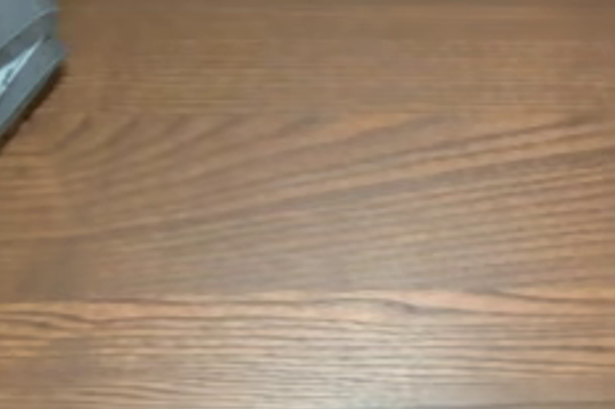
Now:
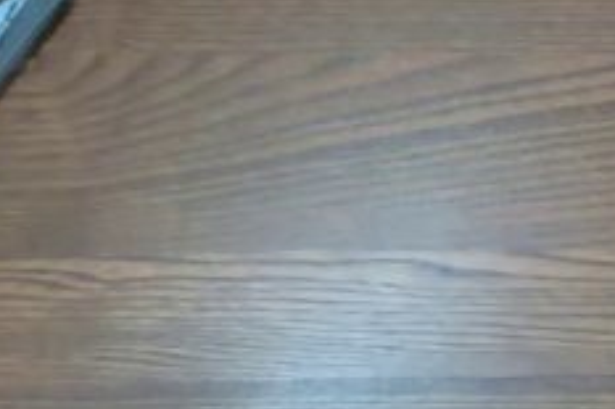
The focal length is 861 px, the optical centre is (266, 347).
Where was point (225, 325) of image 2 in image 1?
[205, 361]
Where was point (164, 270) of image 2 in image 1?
[148, 311]
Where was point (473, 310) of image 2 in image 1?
[437, 344]
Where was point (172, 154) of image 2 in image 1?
[155, 206]
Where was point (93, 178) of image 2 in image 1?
[81, 227]
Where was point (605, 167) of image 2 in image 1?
[553, 213]
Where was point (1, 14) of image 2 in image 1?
out of view
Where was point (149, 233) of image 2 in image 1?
[133, 277]
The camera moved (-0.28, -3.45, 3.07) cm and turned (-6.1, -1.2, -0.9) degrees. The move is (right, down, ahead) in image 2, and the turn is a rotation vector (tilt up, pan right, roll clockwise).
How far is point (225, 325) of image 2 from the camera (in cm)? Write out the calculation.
Match in image 1: (205, 361)
Lens distortion: small
Without the rotation = (205, 361) rotated by (6.1, 1.2, 0.9) degrees = (223, 268)
Shift in y = 268 - 325 = -57 px
Pixels from centre = 268 - 347 = -79 px
Depth = (focal length · move down - pixels from centre · move ahead) / shift = (861 · (-3.45) - (-79) · 3.07) / (-57) = (-2970.45 - (-242.53)) / (-57) = -2727.92 / (-57) = 47.9 cm
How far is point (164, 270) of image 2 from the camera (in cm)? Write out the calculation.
Match in image 1: (148, 311)
Lens distortion: small
Without the rotation = (148, 311) rotated by (6.1, 1.2, 0.9) degrees = (167, 217)
Shift in y = 217 - 270 = -53 px
Pixels from centre = 217 - 347 = -130 px
Depth = (focal length · move down - pixels from centre · move ahead) / shift = (861 · (-3.45) - (-130) · 3.07) / (-53) = (-2970.45 - (-399.1)) / (-53) = -2571.35 / (-53) = 48.5 cm
